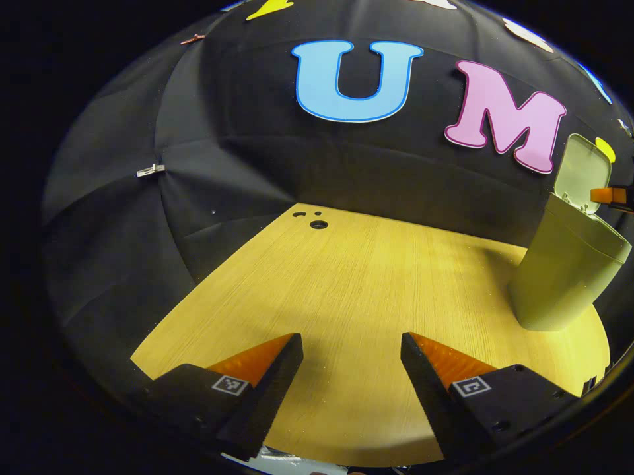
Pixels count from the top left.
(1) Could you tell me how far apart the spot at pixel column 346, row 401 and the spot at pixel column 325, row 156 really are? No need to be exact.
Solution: 63 centimeters
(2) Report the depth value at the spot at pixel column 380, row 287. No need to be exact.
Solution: 40 centimeters
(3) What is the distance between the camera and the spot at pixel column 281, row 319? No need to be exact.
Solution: 33 centimeters
